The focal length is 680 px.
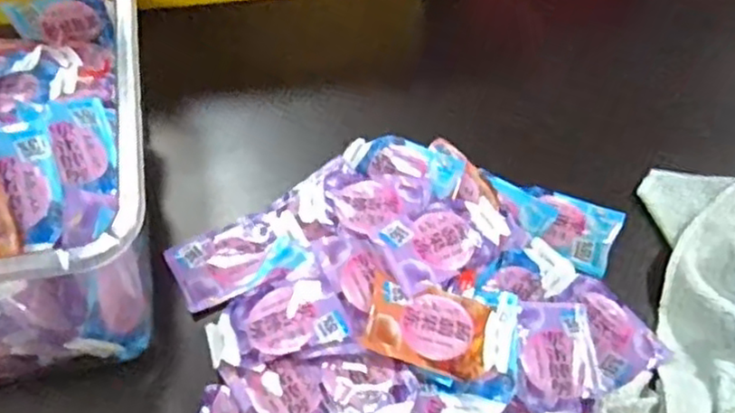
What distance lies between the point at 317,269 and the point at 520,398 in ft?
0.427

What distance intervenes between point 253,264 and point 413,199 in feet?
0.341

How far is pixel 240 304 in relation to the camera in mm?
383

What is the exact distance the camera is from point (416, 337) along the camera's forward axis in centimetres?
36.1

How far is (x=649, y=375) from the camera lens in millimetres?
371

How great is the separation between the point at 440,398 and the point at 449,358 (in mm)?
21

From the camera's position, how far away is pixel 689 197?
44.3cm

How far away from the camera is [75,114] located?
36.7 centimetres

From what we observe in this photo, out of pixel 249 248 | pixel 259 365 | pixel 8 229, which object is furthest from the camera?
pixel 249 248

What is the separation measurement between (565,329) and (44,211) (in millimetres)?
283

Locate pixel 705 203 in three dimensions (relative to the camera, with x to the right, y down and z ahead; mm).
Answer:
(216, -2, 439)

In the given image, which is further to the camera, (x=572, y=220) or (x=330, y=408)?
(x=572, y=220)

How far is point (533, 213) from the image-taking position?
427 mm

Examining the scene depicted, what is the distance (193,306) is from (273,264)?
5.1 centimetres

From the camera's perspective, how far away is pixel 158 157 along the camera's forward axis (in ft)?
1.518

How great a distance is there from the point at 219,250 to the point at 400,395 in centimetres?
13.9

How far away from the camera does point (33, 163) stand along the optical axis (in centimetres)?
33.4

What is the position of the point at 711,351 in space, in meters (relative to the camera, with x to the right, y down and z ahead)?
(0.190, 0.080, 0.380)

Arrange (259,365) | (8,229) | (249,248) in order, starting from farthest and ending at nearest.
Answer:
(249,248), (259,365), (8,229)

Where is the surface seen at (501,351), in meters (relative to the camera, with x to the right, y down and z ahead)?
(0.072, 0.078, 0.367)

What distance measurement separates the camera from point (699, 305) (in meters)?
0.388

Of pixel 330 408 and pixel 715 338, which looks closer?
pixel 330 408

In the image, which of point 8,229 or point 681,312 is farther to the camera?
point 681,312
